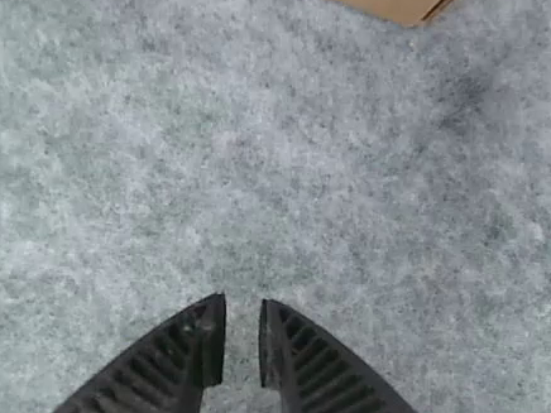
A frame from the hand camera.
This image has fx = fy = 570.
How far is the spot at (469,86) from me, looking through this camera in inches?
Estimated at 8.9 in.
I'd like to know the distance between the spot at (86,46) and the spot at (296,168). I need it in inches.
Straight line: 3.3 in.
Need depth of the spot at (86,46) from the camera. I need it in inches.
7.8 in or so.
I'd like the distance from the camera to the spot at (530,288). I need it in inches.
Looks like 8.8 in.
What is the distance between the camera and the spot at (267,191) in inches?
Approximately 8.2 in.
